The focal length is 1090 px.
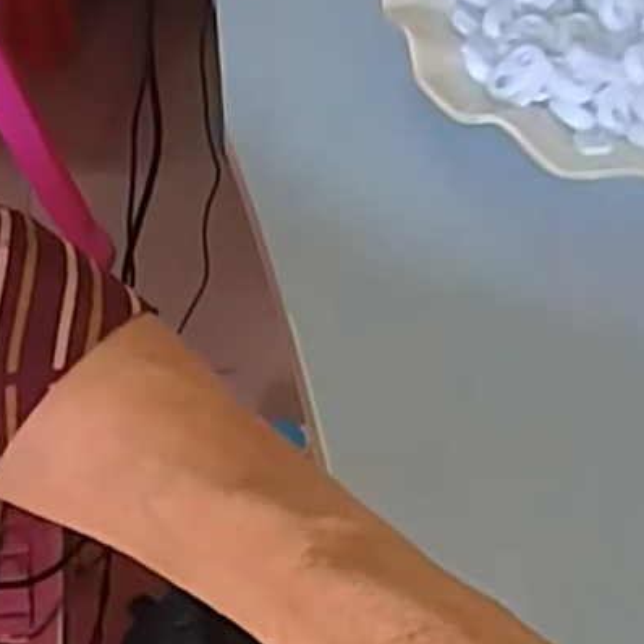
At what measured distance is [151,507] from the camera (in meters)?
0.252

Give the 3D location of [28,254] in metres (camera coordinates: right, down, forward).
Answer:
(-0.075, -0.017, 0.279)

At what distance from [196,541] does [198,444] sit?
0.074 feet

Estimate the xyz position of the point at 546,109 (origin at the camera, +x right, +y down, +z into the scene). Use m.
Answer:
(0.077, -0.072, 0.384)

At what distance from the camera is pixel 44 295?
0.897 ft

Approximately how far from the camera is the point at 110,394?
25.9 centimetres

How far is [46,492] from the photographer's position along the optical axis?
0.905 feet

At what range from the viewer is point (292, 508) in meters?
0.242

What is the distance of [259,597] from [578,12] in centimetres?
25.6

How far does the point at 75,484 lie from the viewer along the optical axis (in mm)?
271

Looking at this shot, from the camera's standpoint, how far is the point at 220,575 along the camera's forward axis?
0.251m

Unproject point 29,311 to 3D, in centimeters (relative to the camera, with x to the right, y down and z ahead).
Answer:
(-7.3, -0.2, 27.1)

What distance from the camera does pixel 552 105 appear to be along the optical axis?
1.258 ft

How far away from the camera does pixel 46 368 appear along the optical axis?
10.45 inches
